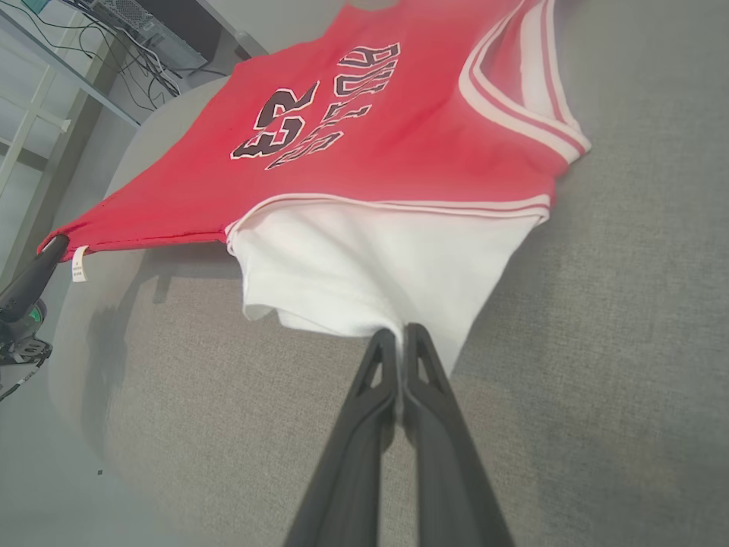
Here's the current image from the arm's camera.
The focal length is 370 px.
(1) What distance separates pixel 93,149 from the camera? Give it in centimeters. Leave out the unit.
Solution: 175.6
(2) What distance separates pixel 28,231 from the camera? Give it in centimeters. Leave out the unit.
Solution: 168.7
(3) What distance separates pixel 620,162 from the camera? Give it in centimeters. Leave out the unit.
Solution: 19.1
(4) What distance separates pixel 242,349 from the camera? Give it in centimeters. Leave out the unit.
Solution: 30.1
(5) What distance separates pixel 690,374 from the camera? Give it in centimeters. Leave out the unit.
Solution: 14.2
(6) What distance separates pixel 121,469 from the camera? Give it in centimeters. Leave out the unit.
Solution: 37.8
